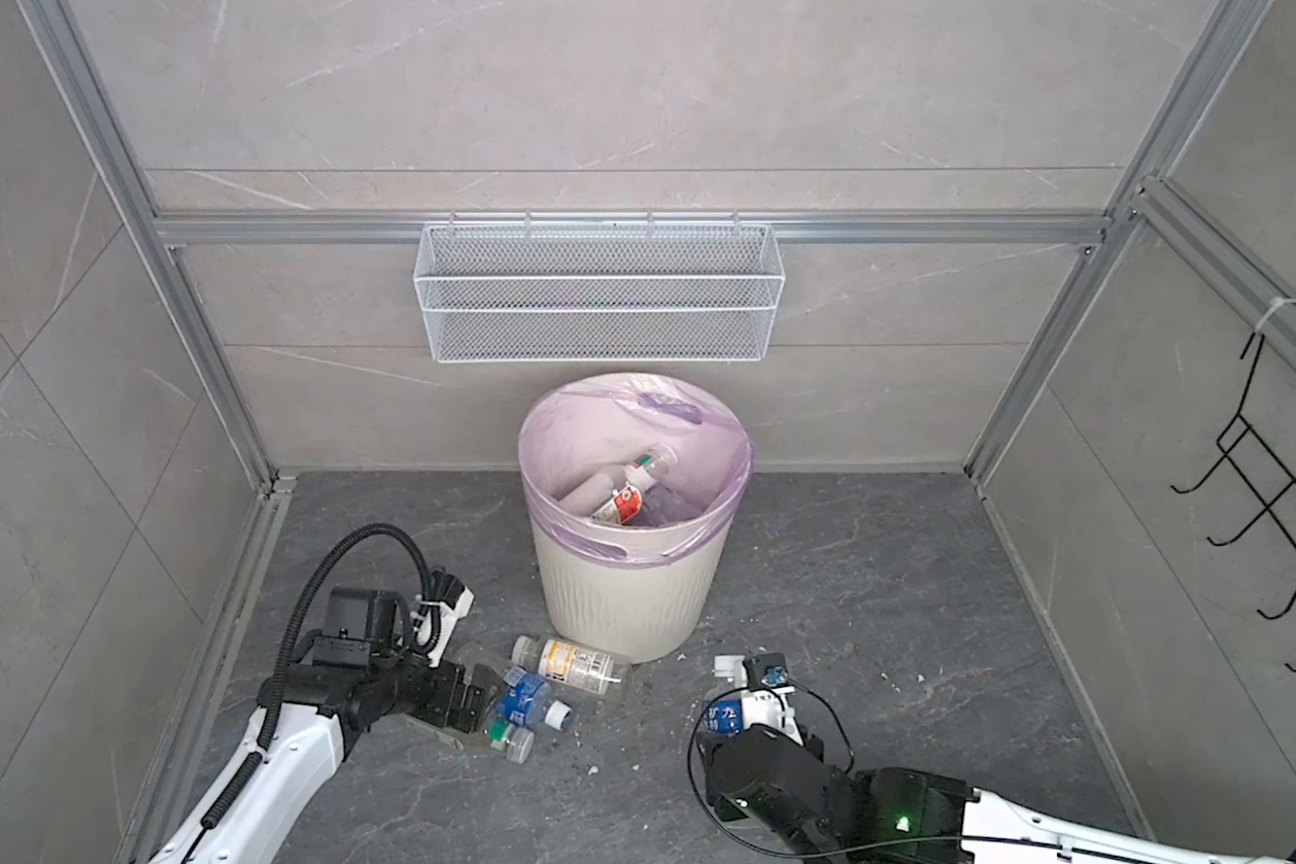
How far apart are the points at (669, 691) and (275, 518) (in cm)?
68.2
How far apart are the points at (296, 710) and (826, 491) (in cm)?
89.8
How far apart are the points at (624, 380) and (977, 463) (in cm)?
67.7
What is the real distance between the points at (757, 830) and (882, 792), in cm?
36.6
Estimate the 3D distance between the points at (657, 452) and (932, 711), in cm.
48.6
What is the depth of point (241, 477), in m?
1.227
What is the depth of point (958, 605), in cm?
106.9
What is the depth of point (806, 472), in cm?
123.2
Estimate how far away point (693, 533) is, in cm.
78.9
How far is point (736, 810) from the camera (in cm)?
66.6
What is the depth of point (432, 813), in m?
0.883
